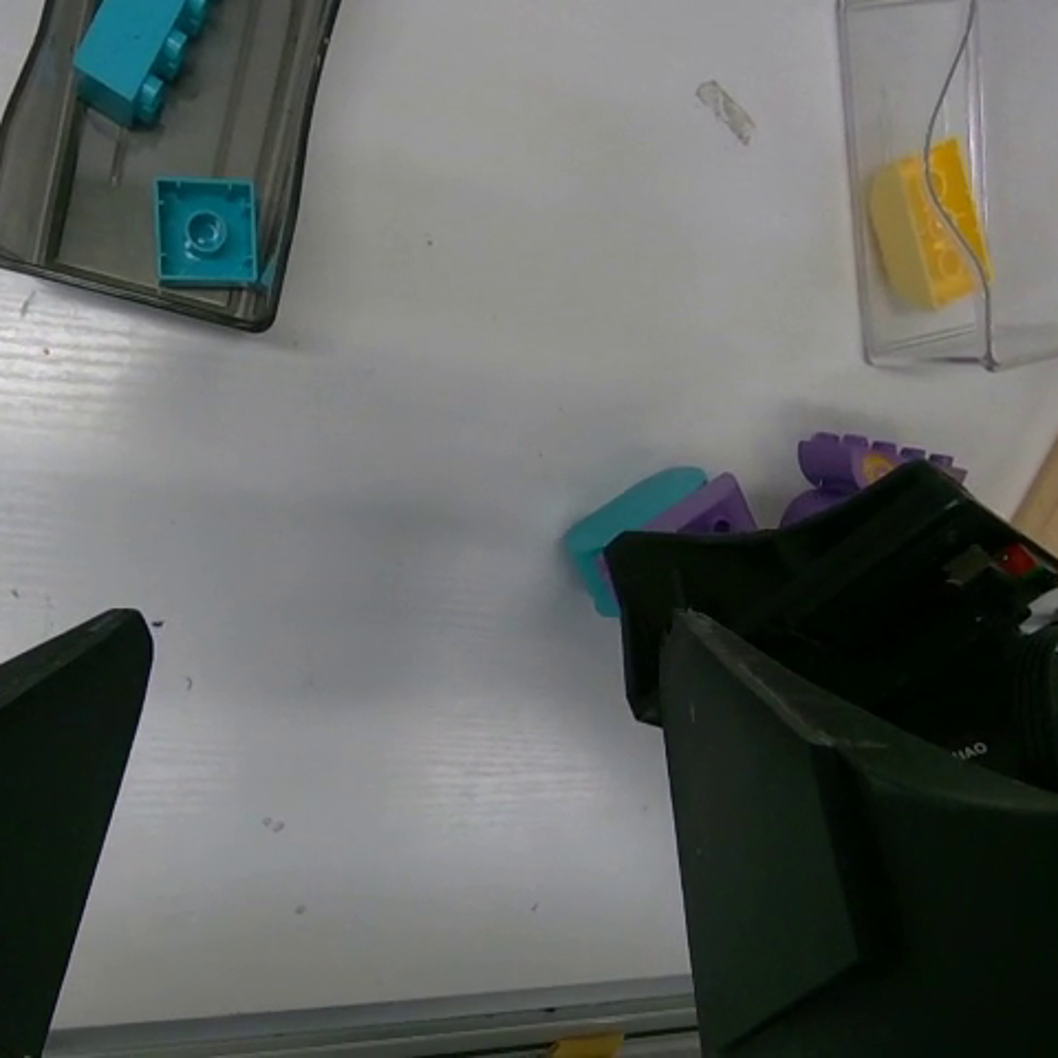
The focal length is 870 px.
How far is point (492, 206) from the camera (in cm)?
32.5
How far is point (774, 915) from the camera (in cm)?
9.4
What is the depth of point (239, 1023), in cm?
35.1
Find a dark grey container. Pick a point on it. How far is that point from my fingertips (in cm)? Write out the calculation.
Where the fingertips would meet: pixel (376, 634), depth ≈ 14.9 cm
Dark grey container: pixel (73, 188), depth ≈ 28.4 cm
Forward = object depth − fingertip depth = 28.4 − 14.9 = 13.5 cm
Right of the fingertips ≈ -10.6 cm
Down from the fingertips ≈ -13.2 cm
Straight-line distance = √(forward² + right² + down²) = √(13.5² + (-10.6)² + (-13.2)²) = 21.7 cm
